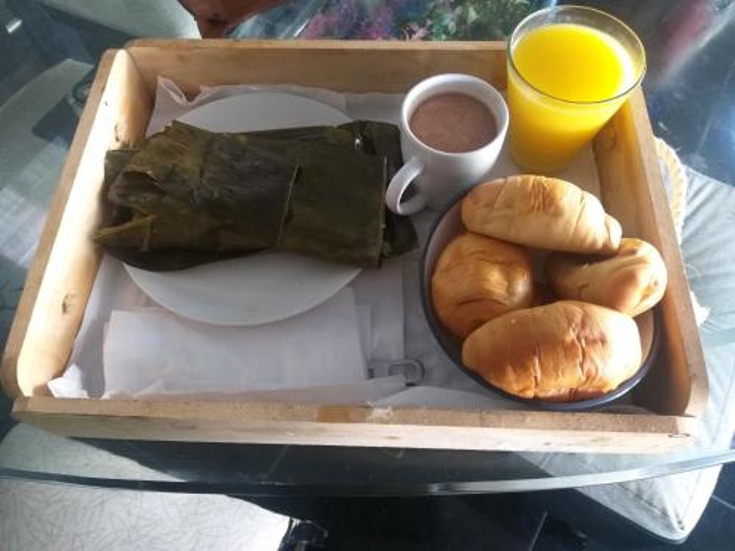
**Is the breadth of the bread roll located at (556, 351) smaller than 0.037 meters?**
nope

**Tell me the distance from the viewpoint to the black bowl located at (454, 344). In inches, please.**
23.7 inches

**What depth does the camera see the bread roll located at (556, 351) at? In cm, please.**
54.5 centimeters

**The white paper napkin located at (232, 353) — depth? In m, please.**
0.642 meters

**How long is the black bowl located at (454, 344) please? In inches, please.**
6.5 inches

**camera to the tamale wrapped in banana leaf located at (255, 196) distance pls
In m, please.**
0.665 meters

